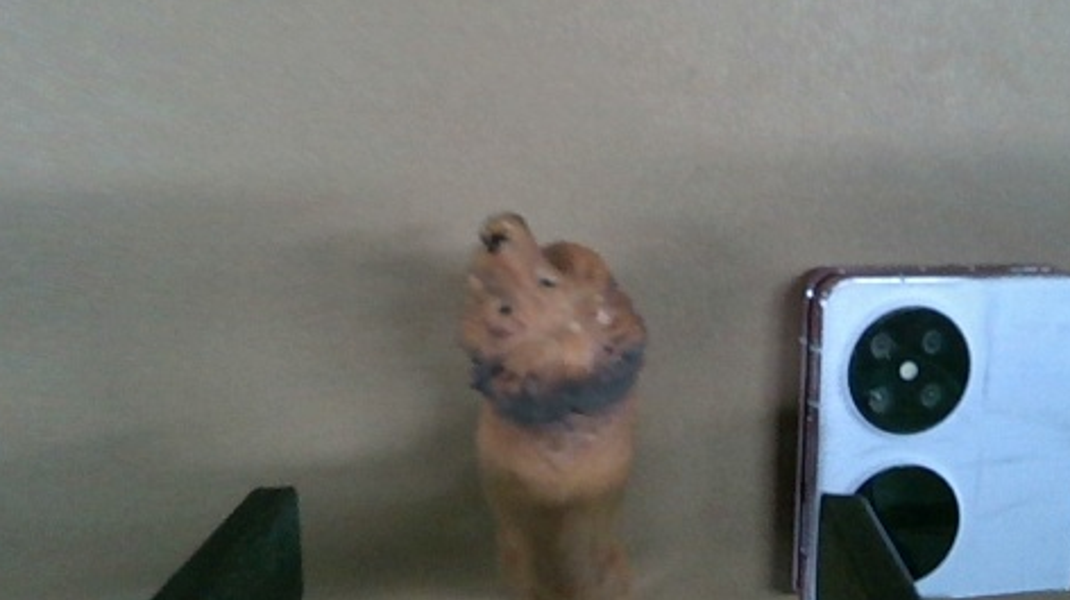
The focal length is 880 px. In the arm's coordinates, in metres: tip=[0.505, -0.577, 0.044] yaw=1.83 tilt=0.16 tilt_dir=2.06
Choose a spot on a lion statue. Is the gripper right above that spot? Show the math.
Lion statue: pixel (552, 456)
Going straight down, the gripper lands at: (560, 543)
Offset right in the image ≈ -0.002 m
Offset up in the image ≈ 0.020 m
Image right, in the arm's axes = (cos(yaw), sin(yaw)) = (cos(1.83), sin(1.83)) = (-0.256, 0.967)
Image up, in the arm's axes = (-sin(yaw), cos(yaw)) = (-0.967, -0.256)
Move = offset right × image right + offset up × image up = -0.002 × (-0.256, 0.967) + 0.020 × (-0.967, -0.256) = (-0.019, -0.007) m
Goal = tip + move = (0.505, -0.577) + (-0.019, -0.007) = (0.486, -0.584) m
Distance to move = √((-0.019)² + (-0.007)²) = 0.02025 m
Lined up (within 0.02 m)? 0.02025 ≥ 0.02, so no
